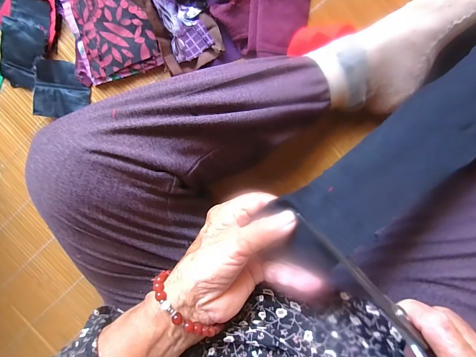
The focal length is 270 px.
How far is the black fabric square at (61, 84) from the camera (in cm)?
36.5
